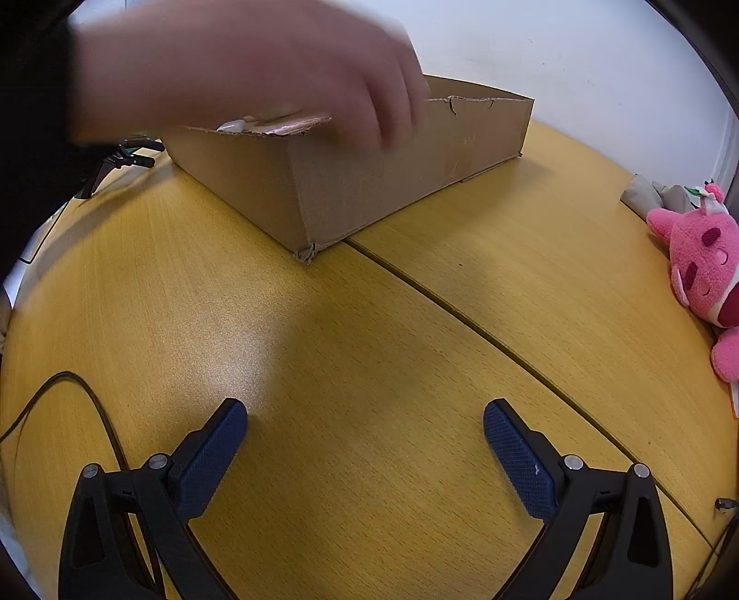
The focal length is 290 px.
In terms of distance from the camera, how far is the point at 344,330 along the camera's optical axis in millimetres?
145

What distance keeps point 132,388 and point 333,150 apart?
174 millimetres

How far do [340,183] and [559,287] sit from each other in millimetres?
158

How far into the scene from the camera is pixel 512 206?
0.726 ft

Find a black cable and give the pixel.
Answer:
(101, 411)

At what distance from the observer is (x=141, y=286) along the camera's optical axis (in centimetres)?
17.0

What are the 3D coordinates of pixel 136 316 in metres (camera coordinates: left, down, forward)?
(0.161, -0.001, 0.153)

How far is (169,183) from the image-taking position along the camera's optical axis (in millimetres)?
279

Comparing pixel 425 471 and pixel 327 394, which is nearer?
pixel 425 471

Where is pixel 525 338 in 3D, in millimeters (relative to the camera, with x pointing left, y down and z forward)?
(-89, 11, 140)

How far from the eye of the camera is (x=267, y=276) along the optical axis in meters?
0.169

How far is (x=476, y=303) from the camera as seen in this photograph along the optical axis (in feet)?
0.507

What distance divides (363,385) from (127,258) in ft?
0.813

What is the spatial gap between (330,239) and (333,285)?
0.097ft

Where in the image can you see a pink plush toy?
(702, 273)

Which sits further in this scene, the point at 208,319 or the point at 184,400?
the point at 208,319

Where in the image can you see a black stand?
(120, 159)

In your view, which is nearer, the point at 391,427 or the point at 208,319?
the point at 391,427

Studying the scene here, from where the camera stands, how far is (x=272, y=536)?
3.38 inches

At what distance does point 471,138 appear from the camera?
7.58 inches
